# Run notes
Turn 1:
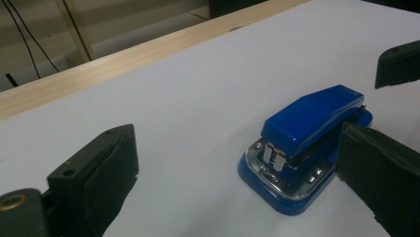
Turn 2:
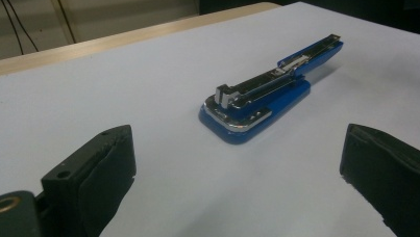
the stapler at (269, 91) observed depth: 0.219 m.
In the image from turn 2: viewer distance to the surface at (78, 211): 0.060 m.
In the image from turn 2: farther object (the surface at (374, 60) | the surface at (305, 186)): The surface at (374, 60).
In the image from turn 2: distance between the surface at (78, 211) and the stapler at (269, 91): 0.191 m.
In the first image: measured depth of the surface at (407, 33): 0.337 m.
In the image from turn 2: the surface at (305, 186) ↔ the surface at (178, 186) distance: 0.095 m.
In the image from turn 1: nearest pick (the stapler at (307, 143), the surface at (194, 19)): The stapler at (307, 143).
